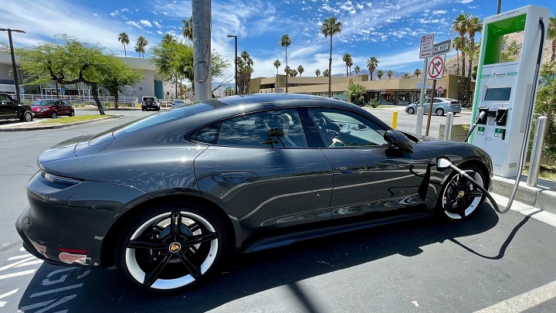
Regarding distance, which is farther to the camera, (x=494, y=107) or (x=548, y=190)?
(x=494, y=107)

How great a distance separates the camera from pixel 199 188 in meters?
2.06

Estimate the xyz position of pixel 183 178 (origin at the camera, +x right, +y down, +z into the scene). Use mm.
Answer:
(-662, 151, 2020)

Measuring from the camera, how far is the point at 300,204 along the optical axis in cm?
244

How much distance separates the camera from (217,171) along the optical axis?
213 centimetres

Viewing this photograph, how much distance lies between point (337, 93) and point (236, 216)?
168 ft

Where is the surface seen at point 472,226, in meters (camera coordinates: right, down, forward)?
(2.26, 0.81, 3.35)

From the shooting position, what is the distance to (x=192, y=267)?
2195mm

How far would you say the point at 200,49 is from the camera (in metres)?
5.12

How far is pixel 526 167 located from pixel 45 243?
737 cm

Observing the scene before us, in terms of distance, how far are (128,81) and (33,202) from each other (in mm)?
34507

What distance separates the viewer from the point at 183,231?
2143 millimetres

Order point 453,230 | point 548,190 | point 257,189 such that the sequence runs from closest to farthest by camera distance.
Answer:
point 257,189, point 453,230, point 548,190

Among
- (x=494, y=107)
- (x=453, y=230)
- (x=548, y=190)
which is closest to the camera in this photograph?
(x=453, y=230)

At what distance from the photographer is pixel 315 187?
2.45 metres

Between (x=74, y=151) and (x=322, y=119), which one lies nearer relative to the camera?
(x=74, y=151)

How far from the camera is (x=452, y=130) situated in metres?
6.65

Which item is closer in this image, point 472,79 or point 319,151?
point 319,151

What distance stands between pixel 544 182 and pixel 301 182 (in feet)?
14.0

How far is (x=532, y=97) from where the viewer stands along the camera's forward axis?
407 cm

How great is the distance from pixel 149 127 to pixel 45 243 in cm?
105

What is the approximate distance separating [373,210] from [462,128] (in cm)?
532

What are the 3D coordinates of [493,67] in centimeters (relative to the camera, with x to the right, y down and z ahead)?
(360, -149, 484)
